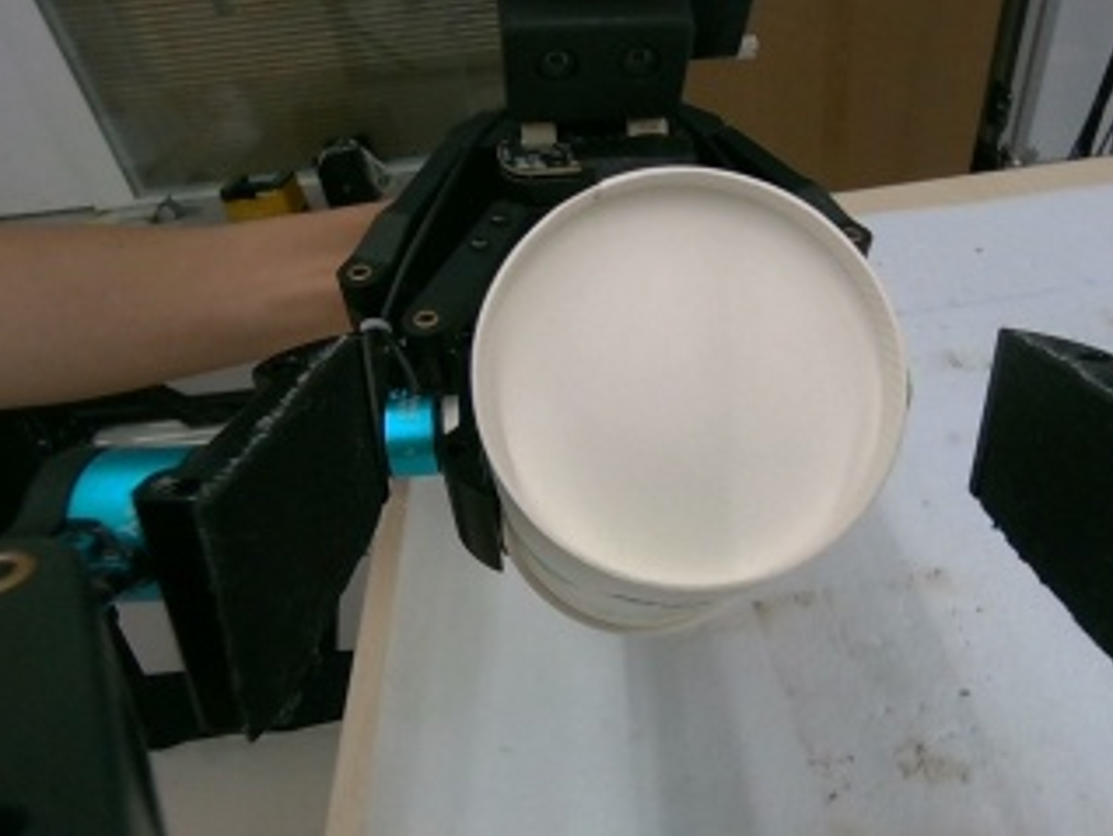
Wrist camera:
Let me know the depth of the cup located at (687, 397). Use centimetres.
10.0 cm
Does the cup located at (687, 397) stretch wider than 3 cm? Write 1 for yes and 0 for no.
1
